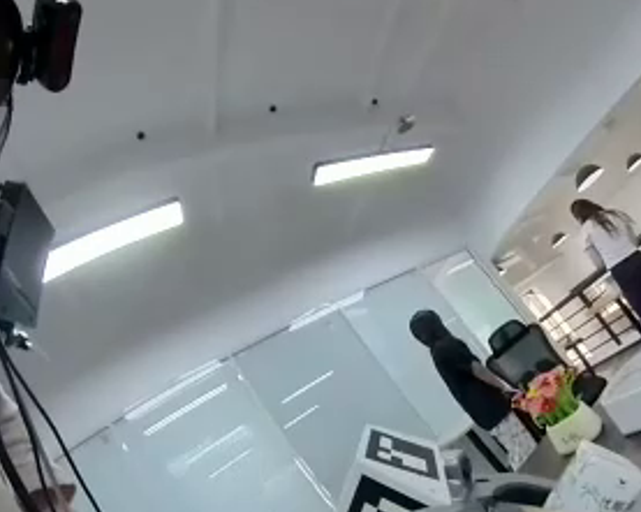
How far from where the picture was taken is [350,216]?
410.2 cm

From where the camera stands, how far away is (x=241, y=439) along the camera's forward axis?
2716 mm

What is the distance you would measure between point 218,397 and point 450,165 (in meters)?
3.609

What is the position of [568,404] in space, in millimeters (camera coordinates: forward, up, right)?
(577, -318, 515)

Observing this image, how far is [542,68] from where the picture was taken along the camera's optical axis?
3.089m

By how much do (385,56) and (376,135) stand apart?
77.3 centimetres

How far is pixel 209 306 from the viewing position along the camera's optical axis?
340.2 centimetres

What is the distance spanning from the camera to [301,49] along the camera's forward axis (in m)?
2.938

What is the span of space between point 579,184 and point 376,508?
567.6cm

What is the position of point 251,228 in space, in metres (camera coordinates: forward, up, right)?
(3.665, 0.267, -0.664)

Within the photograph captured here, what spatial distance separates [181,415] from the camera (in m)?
2.798

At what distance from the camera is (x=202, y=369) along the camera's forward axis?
304.7 centimetres

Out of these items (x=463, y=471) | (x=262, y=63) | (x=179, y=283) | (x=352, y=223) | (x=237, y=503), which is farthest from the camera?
(x=352, y=223)

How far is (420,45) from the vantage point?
10.601ft

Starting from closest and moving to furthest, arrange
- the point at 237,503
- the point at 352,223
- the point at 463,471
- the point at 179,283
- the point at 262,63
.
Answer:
the point at 463,471 → the point at 237,503 → the point at 262,63 → the point at 179,283 → the point at 352,223

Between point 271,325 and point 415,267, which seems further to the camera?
point 415,267

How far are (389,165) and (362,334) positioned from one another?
1581 mm

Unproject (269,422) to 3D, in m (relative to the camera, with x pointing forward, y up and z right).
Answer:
(2.814, -1.302, -0.487)

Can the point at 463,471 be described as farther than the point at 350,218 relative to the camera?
No

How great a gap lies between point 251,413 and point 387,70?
3268mm

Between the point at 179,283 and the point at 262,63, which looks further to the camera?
the point at 179,283

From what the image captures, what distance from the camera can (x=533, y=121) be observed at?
10.982 ft

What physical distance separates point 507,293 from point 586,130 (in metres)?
2.193
